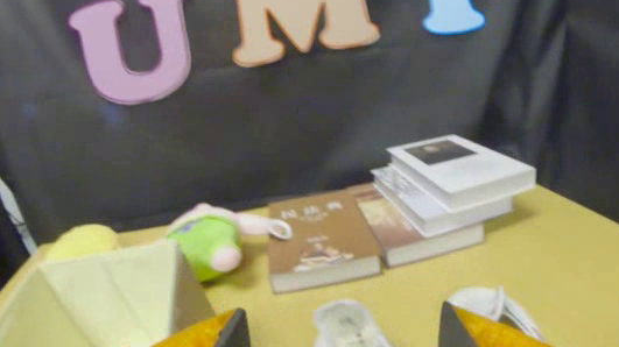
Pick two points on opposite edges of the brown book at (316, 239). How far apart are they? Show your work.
Actual span ≈ 16.7 cm
Opposite edges: (268, 249), (370, 230)
Span in the image = sqrt((370 - 268)^2 + (249 - 230)^2) = 104 px
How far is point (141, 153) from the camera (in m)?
0.88
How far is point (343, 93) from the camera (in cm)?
95.5
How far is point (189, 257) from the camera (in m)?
0.51
